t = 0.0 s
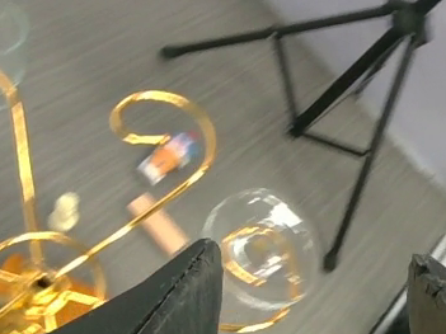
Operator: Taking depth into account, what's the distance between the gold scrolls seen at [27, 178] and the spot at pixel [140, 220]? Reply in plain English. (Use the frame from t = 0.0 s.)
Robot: About 12.9 centimeters, straight-line.
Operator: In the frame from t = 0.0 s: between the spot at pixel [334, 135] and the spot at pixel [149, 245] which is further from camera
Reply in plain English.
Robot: I'd go with the spot at pixel [334, 135].
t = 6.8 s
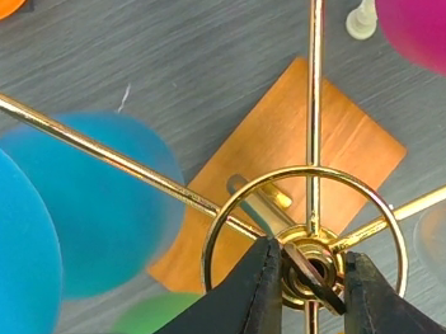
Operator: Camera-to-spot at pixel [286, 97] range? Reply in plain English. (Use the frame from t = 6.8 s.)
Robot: Maybe 44.6 centimeters.
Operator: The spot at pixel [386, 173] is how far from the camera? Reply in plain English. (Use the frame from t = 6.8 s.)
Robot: Somewhere near 44.1 centimeters.
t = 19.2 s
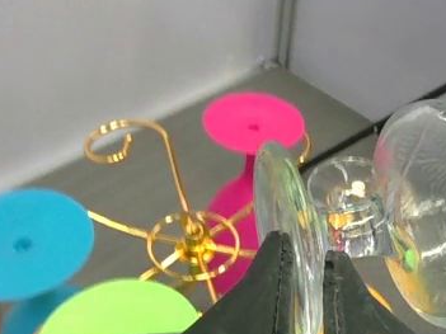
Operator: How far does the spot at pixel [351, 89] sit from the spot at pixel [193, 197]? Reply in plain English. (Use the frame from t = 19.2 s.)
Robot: 40.7 centimeters
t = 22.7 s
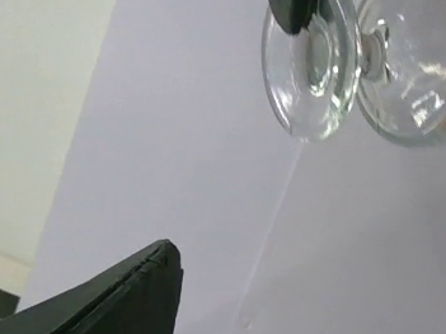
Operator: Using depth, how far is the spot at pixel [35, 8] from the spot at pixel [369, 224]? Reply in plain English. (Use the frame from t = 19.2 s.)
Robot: That's roughly 70.5 centimeters.
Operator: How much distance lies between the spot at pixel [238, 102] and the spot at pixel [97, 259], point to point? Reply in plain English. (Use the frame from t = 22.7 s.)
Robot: They're about 34.6 centimeters apart.
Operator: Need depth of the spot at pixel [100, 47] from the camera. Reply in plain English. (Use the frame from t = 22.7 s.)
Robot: About 91.7 centimeters from the camera.
